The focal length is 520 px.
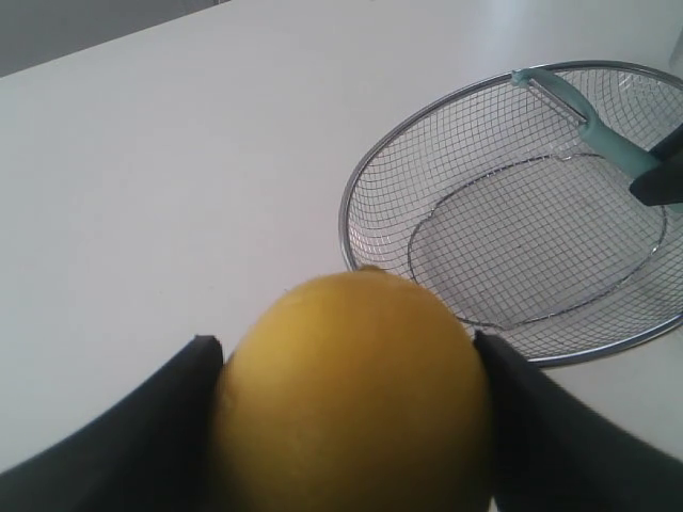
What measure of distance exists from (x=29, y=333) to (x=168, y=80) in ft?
0.91

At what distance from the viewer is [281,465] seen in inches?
3.30

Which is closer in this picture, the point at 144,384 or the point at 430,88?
the point at 144,384

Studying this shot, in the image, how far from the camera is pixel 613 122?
0.42m

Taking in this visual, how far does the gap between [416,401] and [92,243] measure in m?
0.41

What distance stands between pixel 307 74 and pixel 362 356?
47.7 cm

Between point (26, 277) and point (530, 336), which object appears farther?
point (26, 277)

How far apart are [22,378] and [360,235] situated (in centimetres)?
25.8

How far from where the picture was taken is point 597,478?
6.5 centimetres

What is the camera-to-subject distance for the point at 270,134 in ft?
1.60

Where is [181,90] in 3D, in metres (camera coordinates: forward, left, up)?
(0.527, 0.158, 0.142)

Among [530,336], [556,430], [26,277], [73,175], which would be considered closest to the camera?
[556,430]

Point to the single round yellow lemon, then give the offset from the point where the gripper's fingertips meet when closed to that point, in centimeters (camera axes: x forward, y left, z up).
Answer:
(352, 428), offset (-3.6, 0.0, 0.1)

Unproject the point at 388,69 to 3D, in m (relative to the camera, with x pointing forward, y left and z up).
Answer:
(0.524, -0.049, 0.162)

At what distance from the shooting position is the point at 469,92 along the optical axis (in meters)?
0.40

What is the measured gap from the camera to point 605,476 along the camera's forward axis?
0.217ft

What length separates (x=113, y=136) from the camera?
1.630 feet

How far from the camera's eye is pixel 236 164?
47.0cm
